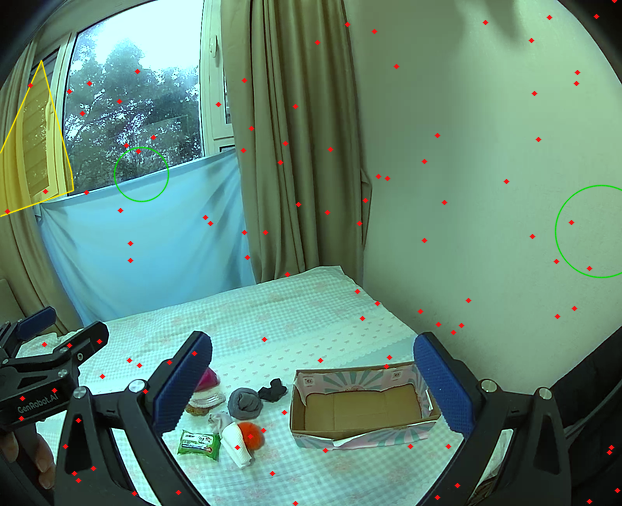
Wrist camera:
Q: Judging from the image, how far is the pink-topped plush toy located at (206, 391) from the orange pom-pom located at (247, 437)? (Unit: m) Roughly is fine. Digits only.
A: 0.22
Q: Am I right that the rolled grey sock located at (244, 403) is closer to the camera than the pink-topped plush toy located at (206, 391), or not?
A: yep
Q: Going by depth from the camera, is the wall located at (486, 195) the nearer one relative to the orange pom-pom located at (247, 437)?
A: nope
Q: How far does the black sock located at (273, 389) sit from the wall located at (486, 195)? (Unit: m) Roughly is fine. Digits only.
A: 0.84
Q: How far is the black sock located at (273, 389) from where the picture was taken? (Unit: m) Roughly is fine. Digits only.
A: 0.56
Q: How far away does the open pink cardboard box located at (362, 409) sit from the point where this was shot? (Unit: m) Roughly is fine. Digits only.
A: 0.50
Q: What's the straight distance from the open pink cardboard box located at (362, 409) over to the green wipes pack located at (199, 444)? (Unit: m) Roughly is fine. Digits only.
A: 0.41
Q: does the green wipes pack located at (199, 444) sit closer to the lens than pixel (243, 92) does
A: yep
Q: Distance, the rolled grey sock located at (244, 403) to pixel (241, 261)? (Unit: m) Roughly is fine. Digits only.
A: 0.89
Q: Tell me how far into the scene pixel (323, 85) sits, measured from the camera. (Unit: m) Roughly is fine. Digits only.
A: 0.95
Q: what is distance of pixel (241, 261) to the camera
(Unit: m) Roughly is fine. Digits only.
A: 1.27
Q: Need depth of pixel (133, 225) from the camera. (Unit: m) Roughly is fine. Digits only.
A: 0.93
